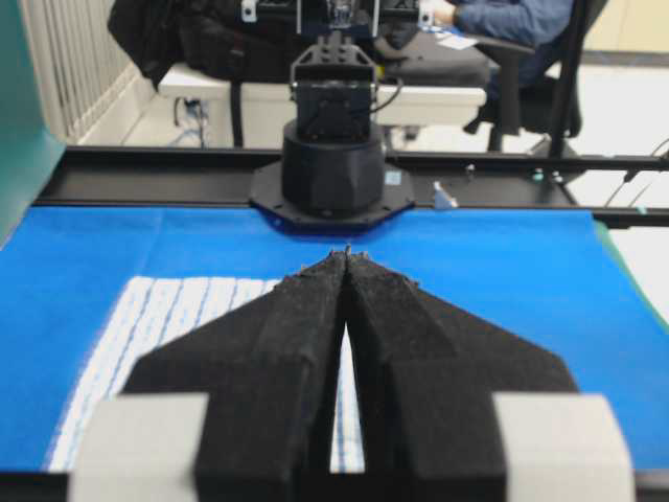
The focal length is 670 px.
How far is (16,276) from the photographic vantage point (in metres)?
0.727

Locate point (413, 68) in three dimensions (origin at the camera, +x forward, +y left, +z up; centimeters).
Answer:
(153.0, -20.8, 41.1)

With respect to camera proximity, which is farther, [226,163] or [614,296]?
[226,163]

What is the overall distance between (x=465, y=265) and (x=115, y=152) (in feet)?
1.741

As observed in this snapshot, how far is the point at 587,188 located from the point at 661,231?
0.123 m

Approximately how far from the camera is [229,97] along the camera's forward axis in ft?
5.075

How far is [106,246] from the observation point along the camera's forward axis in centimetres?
77.9

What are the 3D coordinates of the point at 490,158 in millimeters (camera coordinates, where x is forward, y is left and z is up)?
(960, -242, 128)

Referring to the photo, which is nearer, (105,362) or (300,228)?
(105,362)

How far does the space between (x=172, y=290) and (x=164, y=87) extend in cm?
96.9

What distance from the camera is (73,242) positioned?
0.787 m

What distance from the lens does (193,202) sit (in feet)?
2.850

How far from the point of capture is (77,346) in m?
0.624

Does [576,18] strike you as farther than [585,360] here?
Yes

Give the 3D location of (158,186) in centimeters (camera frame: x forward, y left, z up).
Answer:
(90.8, 22.5, 8.2)

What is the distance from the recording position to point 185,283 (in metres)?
0.712

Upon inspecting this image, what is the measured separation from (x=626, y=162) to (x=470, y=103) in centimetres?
59.7

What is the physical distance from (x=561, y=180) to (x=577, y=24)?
0.690 feet

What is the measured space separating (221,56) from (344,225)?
2.858ft

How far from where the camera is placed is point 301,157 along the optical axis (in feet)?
2.504

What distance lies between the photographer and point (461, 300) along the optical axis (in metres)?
0.701
